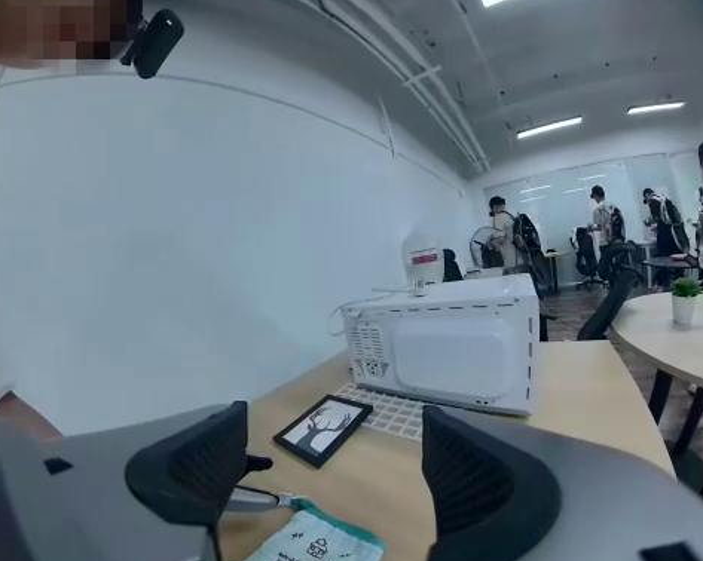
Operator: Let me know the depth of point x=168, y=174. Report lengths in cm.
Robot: 64.9 cm
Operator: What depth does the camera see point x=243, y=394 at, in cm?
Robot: 76.6 cm
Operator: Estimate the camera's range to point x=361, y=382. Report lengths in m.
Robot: 0.620 m
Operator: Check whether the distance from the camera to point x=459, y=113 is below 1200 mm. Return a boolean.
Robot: False
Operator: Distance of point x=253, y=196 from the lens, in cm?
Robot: 92.1 cm
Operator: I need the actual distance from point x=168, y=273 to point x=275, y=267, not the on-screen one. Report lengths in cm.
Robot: 44.7 cm
